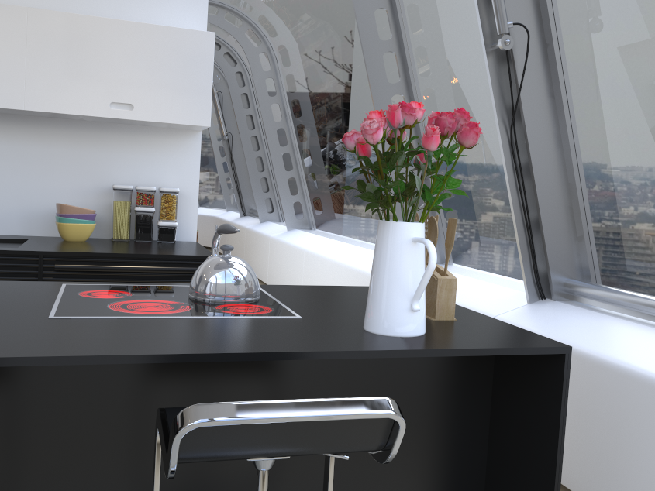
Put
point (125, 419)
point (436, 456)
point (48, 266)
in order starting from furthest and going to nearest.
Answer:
point (48, 266)
point (436, 456)
point (125, 419)

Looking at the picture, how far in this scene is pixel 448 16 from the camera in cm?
409

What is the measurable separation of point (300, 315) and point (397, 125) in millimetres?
609

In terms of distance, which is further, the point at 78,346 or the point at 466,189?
the point at 466,189

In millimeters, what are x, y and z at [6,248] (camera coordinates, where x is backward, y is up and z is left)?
(-3156, -15, 1451)

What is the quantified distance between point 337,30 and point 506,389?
4540 millimetres

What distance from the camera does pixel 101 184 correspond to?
13.0 feet

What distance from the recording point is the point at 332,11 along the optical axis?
5853mm

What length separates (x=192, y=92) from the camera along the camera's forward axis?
3745 mm

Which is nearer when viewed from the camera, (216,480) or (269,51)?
(216,480)

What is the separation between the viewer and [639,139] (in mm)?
2868

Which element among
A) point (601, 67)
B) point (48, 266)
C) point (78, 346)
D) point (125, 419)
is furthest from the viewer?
point (48, 266)

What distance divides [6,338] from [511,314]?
249 cm

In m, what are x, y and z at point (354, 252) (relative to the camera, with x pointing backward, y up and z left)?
(-5.90, -0.06, -0.23)

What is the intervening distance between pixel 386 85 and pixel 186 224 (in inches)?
66.8

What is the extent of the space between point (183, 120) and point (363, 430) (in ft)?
9.34

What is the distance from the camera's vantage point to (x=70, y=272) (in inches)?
126

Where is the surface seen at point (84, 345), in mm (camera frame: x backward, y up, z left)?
(-1452, -207, 507)

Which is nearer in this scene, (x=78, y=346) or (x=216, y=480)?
(x=78, y=346)

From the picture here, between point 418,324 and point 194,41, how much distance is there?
2.57 metres

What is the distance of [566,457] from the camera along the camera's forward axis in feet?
9.25

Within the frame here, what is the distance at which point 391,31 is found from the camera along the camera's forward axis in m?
4.71

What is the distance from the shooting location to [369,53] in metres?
4.68
